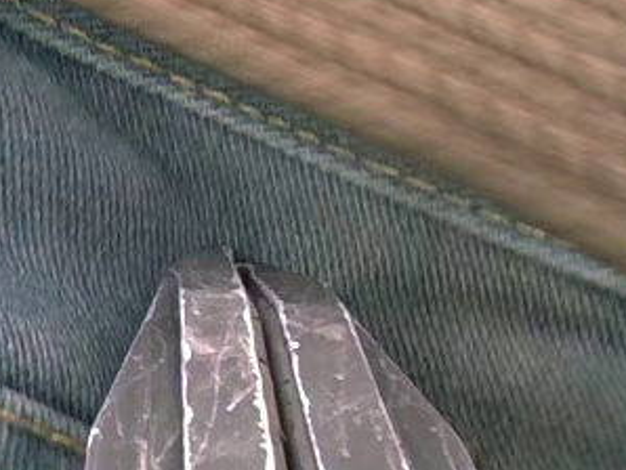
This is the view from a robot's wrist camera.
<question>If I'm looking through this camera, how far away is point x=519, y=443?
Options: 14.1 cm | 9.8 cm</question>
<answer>9.8 cm</answer>
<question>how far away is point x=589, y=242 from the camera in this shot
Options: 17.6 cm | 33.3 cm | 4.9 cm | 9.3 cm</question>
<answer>9.3 cm</answer>
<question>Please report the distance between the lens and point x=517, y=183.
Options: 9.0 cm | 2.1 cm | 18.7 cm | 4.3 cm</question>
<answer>9.0 cm</answer>
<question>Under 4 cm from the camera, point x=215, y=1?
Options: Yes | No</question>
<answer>No</answer>
